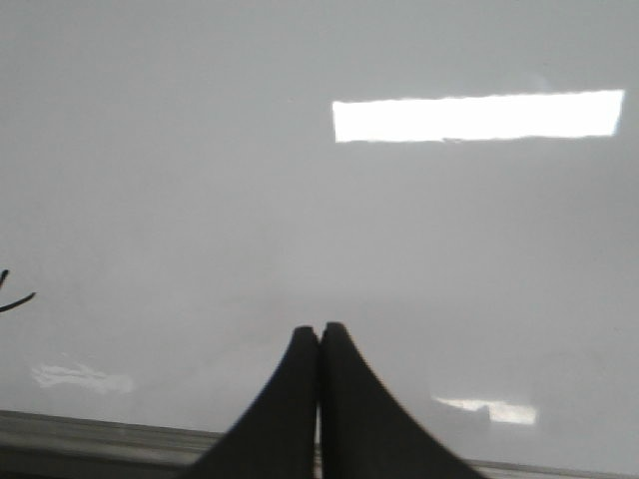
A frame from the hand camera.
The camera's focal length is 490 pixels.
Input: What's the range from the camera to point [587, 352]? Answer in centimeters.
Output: 24.9 centimeters
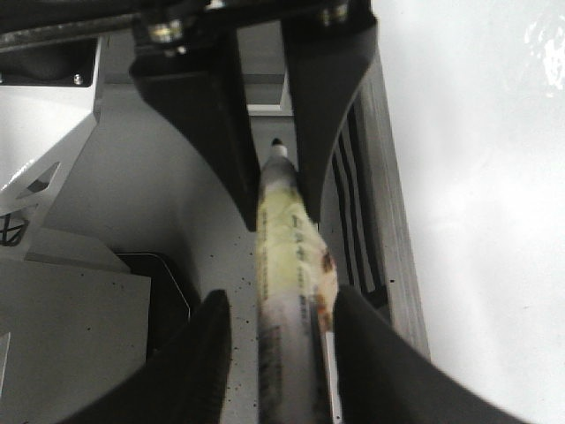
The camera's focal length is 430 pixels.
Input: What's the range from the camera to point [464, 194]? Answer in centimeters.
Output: 25.5 centimeters
